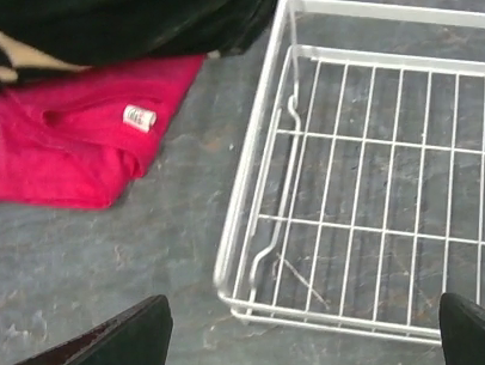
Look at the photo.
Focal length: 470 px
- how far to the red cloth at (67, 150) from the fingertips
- approx 377mm
